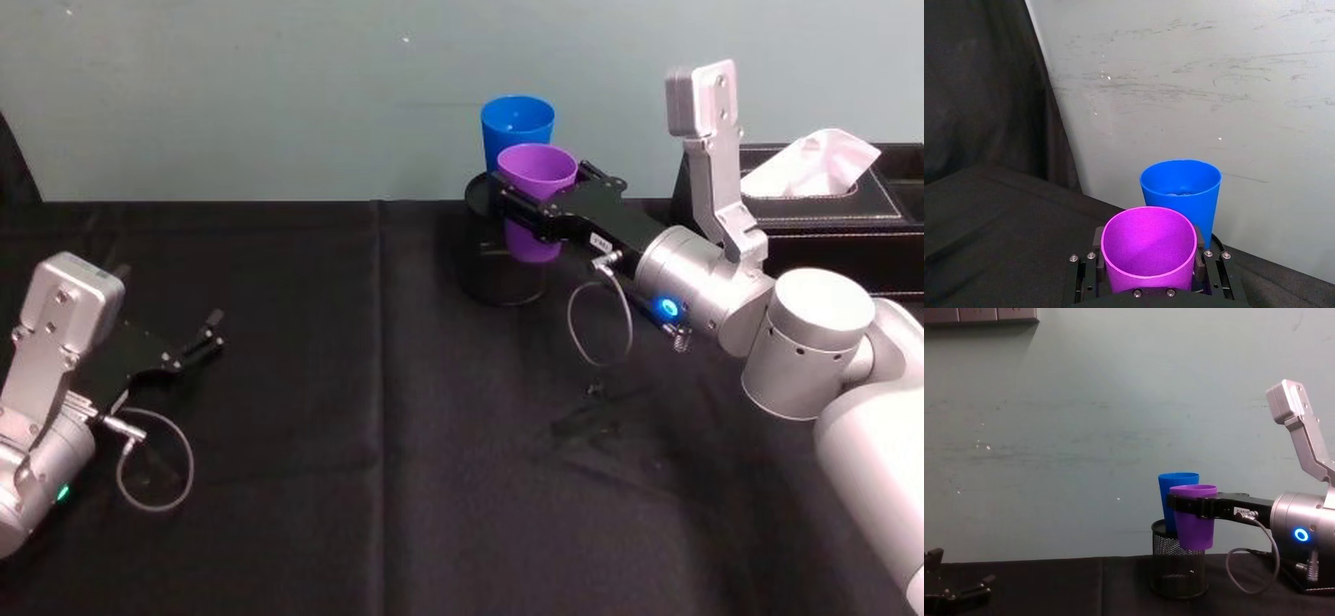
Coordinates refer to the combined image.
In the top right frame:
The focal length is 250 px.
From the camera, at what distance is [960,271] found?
376 millimetres

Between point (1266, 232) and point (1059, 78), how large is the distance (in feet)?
2.516

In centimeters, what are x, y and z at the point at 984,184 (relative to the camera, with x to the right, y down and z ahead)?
(-36.3, 7.5, 62.9)

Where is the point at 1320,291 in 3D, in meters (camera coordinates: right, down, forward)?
(0.211, 0.152, 0.278)

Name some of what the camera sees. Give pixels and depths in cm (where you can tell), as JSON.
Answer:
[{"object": "purple cup", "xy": [1148, 246], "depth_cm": 16.2}, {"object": "blue cup", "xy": [1181, 193]}]

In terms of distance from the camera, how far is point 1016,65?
2.550 feet

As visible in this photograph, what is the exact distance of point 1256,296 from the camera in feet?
0.915

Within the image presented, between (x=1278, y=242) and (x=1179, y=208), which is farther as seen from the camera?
(x=1278, y=242)

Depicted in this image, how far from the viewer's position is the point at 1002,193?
576 millimetres

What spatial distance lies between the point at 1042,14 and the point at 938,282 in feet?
2.447

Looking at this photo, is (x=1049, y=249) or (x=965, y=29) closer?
(x=1049, y=249)

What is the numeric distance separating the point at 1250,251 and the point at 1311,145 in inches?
13.19

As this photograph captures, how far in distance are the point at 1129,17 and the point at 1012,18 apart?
0.389 m

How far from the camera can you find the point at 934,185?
25.78 inches

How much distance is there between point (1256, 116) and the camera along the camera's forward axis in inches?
20.05

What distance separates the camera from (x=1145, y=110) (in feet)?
2.248

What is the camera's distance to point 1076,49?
752 millimetres

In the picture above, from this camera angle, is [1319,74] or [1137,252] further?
[1319,74]
